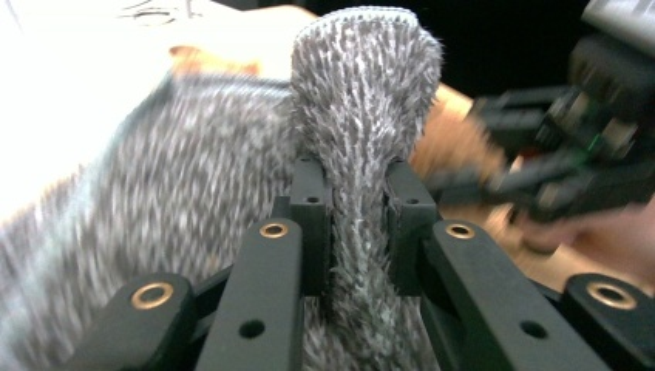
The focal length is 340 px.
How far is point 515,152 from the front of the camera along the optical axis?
0.674ft

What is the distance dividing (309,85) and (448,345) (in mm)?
80

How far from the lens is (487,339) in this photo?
0.164 ft

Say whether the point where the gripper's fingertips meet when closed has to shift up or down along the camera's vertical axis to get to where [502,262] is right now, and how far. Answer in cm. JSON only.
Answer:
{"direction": "down", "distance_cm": 1.9}

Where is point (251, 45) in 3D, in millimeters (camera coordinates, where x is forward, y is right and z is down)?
(455, -104, -191)

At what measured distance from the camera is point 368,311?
0.266 feet

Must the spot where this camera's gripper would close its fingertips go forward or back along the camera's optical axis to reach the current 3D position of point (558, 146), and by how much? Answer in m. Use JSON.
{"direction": "forward", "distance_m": 0.079}

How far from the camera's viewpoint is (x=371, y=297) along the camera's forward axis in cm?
8.2

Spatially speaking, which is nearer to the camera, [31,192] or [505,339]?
[505,339]

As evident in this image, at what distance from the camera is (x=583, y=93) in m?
0.174

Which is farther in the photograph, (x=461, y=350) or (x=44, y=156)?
(x=44, y=156)

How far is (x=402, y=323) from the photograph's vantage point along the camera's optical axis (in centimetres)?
8.0

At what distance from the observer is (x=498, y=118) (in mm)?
200

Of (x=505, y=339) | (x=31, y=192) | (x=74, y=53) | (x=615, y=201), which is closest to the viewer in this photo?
(x=505, y=339)

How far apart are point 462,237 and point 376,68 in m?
0.057

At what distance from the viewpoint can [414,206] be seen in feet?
0.263

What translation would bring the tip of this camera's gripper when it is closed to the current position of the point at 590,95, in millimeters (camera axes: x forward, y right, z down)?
(61, 129, -41)

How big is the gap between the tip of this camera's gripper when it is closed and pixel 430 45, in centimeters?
5.1

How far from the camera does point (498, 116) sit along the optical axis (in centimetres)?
20.2

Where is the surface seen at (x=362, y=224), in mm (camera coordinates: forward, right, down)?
(87, 9, 10)

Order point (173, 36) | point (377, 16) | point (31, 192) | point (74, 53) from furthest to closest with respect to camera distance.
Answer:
1. point (173, 36)
2. point (74, 53)
3. point (31, 192)
4. point (377, 16)

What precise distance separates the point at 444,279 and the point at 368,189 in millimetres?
33

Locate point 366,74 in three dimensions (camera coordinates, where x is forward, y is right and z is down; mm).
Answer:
(100, 12, -33)

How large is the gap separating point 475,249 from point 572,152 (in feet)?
0.496

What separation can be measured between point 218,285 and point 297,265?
0.066 feet

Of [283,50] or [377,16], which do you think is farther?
[283,50]
